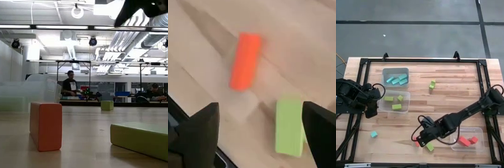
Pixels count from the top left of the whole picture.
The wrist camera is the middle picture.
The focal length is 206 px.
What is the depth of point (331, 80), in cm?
21.1
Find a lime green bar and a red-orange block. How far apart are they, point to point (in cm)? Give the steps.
Lime green bar: at (288, 126), depth ≈ 22.1 cm
Red-orange block: at (245, 60), depth ≈ 21.6 cm
Difference across the image ≈ 8.5 cm
Depth difference = 22.1 - 21.6 = 0.5 cm
Total distance = sqrt(difference across the image^2 + depth difference^2) = sqrt(8.5^2 + 0.5^2) = 8.5 cm
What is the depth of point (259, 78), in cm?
24.2
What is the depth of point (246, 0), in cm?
23.4
